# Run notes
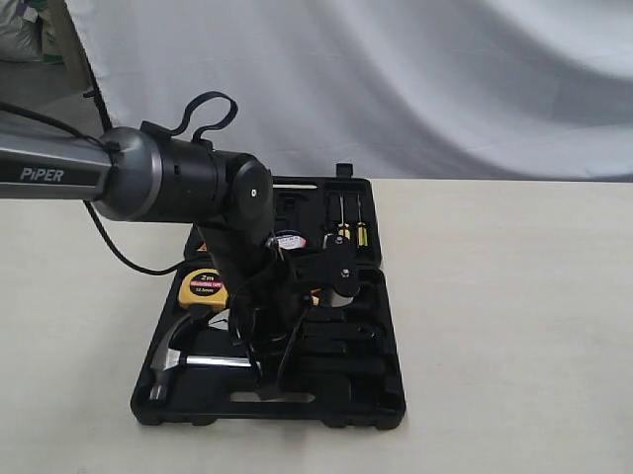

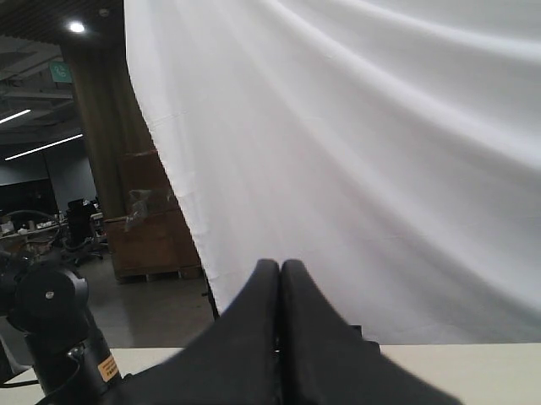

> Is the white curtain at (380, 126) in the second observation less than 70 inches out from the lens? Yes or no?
yes
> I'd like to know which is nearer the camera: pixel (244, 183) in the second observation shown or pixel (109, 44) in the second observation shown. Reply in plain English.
Between pixel (244, 183) in the second observation shown and pixel (109, 44) in the second observation shown, the lens is nearest to pixel (244, 183) in the second observation shown.
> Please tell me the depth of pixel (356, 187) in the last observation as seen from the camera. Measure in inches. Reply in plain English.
Measured from the camera, pixel (356, 187) in the last observation is 29.9 inches away.
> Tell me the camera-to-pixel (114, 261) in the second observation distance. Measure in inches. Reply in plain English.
From the lens, pixel (114, 261) in the second observation is about 138.5 inches away.
